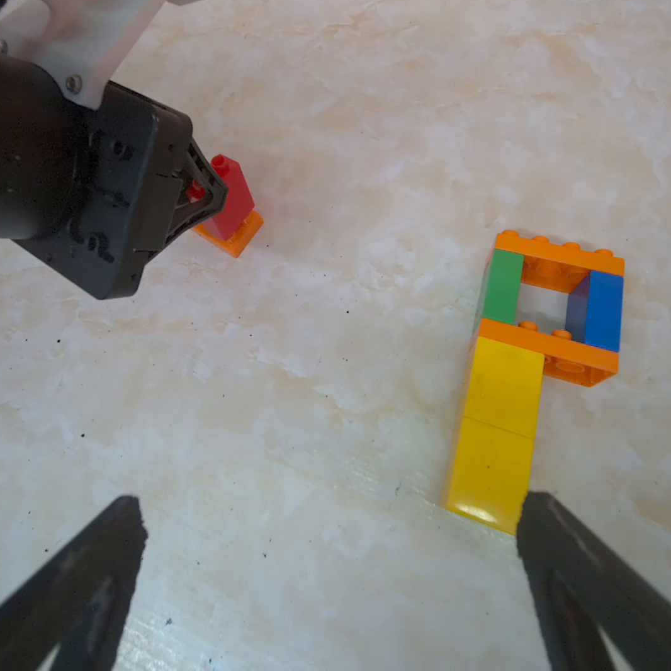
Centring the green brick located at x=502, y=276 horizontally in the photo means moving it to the left.
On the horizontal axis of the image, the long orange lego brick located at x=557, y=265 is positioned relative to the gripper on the right.
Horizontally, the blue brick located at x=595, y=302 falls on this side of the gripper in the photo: right
